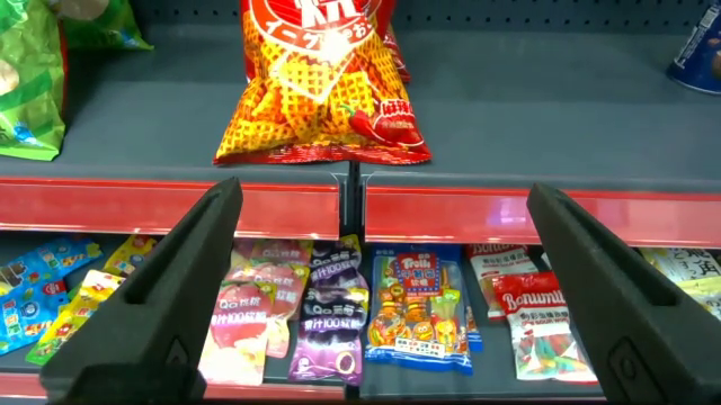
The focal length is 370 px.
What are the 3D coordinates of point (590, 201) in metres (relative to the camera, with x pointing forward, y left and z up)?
(0.257, -0.162, 0.006)

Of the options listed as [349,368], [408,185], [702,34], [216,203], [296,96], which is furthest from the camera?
[349,368]

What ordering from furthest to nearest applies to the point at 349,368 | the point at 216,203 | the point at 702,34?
1. the point at 349,368
2. the point at 702,34
3. the point at 216,203

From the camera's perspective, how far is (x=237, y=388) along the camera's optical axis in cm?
54.8

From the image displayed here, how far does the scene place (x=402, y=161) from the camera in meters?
0.266

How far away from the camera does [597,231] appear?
9.8cm

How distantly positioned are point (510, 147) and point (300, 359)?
0.437 m

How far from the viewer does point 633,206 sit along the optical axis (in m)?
0.258

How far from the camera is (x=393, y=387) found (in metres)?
0.544

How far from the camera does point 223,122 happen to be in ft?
1.014

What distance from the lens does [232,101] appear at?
1.087 feet

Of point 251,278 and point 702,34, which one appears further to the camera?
point 251,278

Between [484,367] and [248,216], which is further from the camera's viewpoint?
[484,367]

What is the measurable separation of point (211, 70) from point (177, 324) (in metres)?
0.356

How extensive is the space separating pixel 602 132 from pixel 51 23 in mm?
459

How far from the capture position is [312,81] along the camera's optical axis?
23.4 centimetres

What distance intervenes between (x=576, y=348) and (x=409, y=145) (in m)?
0.499

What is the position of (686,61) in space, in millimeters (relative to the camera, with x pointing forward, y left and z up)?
(362, -321, 147)

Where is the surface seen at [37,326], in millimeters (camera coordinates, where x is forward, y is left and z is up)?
(596, 518, -187)

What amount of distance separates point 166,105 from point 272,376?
1.354 feet

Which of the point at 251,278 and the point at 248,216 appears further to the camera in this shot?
the point at 251,278

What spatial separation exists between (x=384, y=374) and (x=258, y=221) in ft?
1.276

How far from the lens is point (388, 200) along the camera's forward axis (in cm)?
25.8
